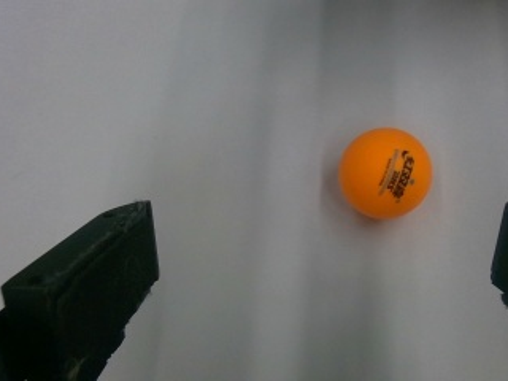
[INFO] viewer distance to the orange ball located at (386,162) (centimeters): 13.6
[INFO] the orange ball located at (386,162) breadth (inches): 1.5
